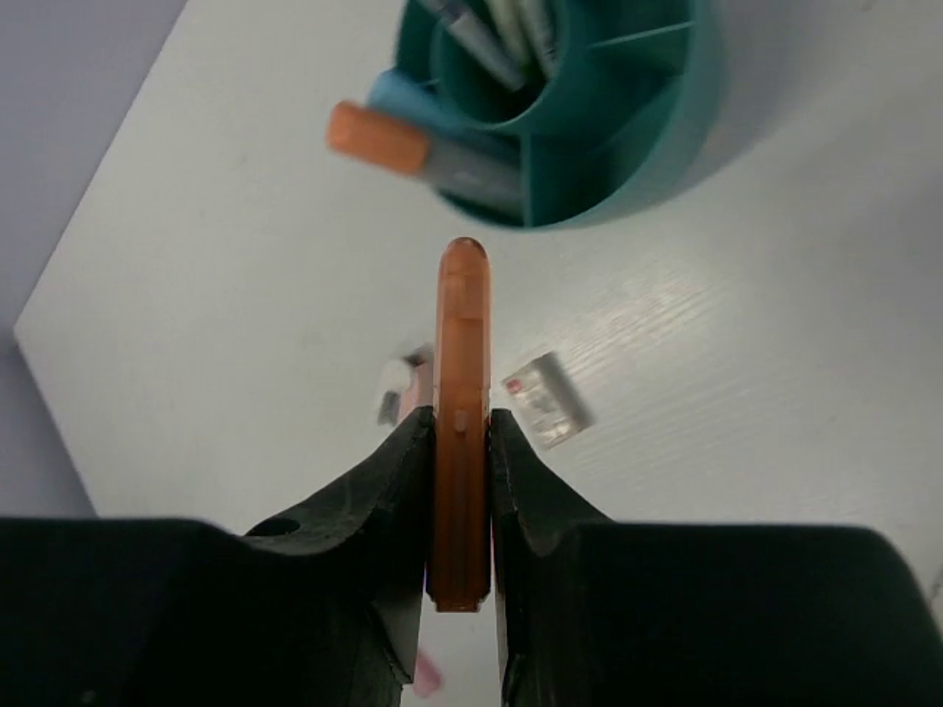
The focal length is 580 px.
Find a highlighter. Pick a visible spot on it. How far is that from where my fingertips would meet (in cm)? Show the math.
Where the fingertips would meet: pixel (461, 423), depth ≈ 14.9 cm
Highlighter: pixel (460, 310), depth ≈ 13.4 cm
Forward = object depth - fingertip depth = 13.4 - 14.9 = -1.5 cm
Right of the fingertips ≈ 0.0 cm
Down from the fingertips ≈ -2.8 cm
Distance = sqrt(forward^2 + right^2 + down^2) = sqrt((-1.5)^2 + 0.0^2 + (-2.8)^2) = 3.2 cm
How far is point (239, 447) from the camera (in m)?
0.583
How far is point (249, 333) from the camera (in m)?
0.541
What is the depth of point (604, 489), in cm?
37.8
